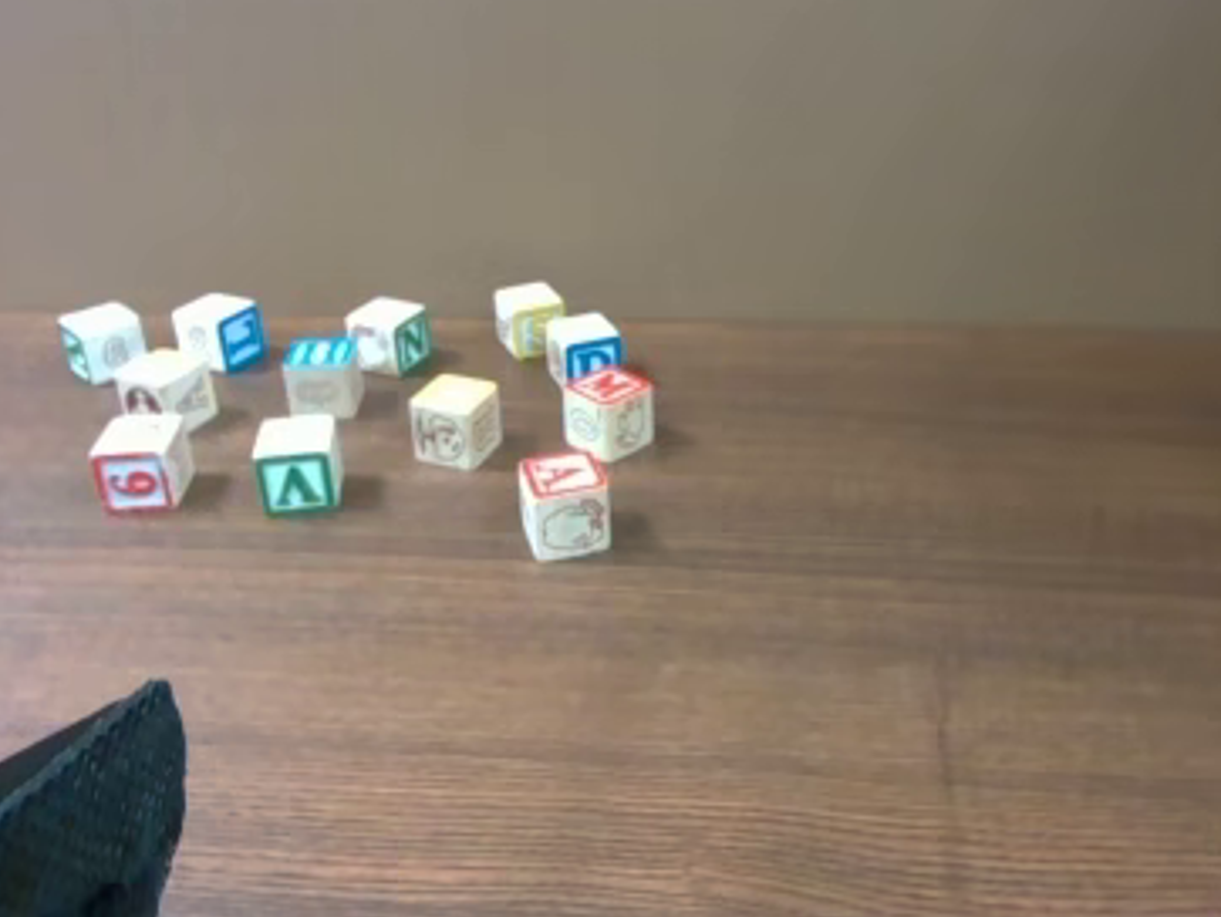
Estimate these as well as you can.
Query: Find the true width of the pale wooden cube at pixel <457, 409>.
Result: 38 mm.
